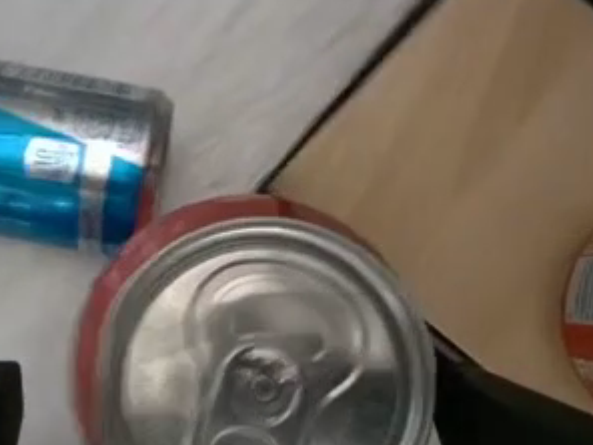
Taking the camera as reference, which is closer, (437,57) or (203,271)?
(203,271)

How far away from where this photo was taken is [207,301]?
0.335ft

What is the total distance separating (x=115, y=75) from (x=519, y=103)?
0.432ft

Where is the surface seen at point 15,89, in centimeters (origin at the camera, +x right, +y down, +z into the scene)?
(-7.9, -3.8, 17.3)

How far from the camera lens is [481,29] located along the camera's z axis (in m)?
0.212

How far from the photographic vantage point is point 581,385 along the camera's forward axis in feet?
0.668

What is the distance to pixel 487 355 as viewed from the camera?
7.80 inches

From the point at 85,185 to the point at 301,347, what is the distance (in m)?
0.093

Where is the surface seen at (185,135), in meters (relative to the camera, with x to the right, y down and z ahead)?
(-0.041, -0.031, 0.234)

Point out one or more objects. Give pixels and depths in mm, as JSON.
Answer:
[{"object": "upright red can", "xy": [257, 373], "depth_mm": 103}]

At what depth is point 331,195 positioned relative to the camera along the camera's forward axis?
0.634ft

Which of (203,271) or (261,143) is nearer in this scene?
(203,271)

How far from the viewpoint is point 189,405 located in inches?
3.98

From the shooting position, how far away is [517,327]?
20.1 cm

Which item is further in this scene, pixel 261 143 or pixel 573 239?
pixel 261 143

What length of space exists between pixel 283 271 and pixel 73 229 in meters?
0.093

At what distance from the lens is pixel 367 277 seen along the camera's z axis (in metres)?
0.106

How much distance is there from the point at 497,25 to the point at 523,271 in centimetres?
7.4
